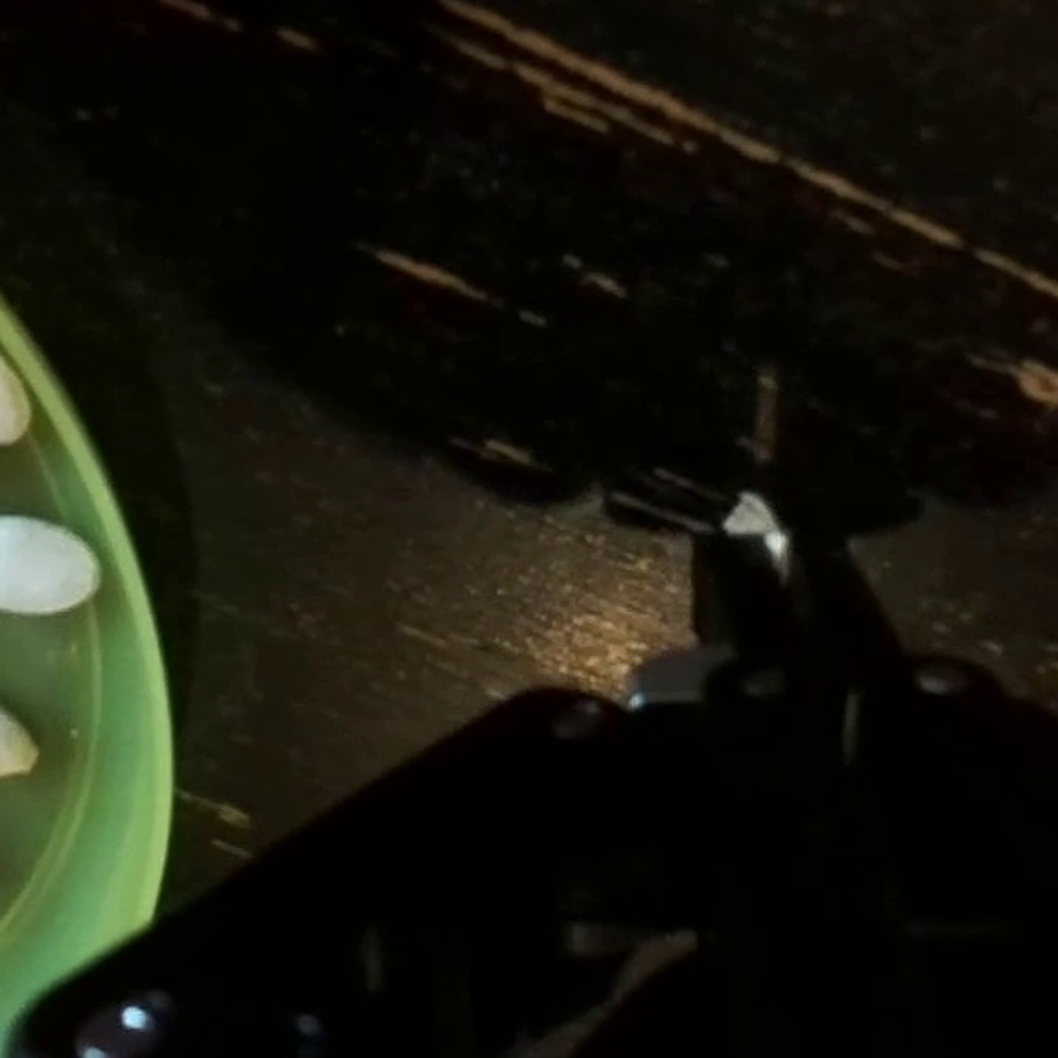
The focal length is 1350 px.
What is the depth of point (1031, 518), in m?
0.174
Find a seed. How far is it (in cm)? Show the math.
Position in the image: (17, 563)
Endpoints: (17, 517), (17, 612)
Apparent size = 612 − 517 = 95 px
Real size ≈ 1.3 cm
Distance = focal length × real size / apparent size = 1350 × 1.3 / 95 = 18.5 cm
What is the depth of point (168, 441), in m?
0.172
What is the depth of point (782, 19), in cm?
15.3
